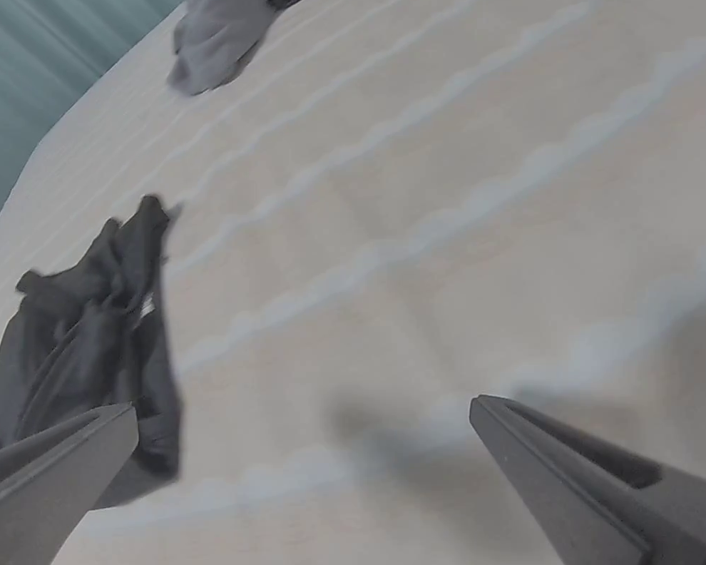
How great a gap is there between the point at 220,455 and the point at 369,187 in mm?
152

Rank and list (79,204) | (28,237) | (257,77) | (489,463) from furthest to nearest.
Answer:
(28,237)
(79,204)
(257,77)
(489,463)

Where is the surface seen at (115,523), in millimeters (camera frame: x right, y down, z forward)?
(-128, 144, 168)

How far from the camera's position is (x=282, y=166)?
0.234 metres

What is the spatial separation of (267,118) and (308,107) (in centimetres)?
4.2

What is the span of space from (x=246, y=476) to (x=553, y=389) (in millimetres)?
126

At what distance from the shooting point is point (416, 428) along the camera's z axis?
13.2 cm

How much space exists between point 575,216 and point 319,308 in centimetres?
11.6

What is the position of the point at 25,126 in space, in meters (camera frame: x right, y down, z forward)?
(-1.675, -0.756, 1.332)

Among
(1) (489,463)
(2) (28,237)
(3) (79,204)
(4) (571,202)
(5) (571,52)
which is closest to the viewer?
(1) (489,463)

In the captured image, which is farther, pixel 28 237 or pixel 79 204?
pixel 28 237

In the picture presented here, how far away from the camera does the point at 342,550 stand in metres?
0.123

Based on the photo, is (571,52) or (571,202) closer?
(571,202)

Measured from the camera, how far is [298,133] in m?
0.243

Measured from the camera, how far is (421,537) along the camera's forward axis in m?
0.115

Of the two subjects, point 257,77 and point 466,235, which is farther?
point 257,77

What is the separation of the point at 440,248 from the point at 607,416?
0.089 m

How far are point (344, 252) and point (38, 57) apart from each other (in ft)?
6.330

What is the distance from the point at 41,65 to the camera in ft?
3.715

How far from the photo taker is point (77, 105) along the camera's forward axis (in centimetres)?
102.3

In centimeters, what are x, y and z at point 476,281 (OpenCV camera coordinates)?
(4.9, 0.0, 14.5)

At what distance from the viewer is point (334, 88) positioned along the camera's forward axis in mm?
247

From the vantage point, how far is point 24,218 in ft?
2.008
